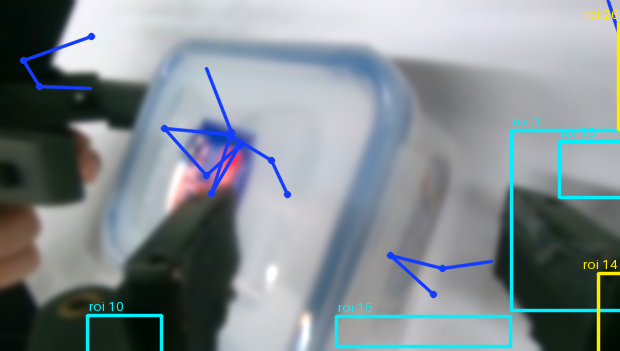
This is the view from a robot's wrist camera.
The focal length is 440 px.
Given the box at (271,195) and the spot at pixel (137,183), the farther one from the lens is the spot at pixel (137,183).
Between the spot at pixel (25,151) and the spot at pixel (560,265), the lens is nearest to the spot at pixel (560,265).
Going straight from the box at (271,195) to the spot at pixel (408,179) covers 0.037 m.
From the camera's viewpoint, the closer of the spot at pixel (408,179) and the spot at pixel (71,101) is the spot at pixel (408,179).
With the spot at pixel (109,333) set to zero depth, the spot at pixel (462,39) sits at 0.090 m.
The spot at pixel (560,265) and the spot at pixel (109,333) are 0.072 m apart.
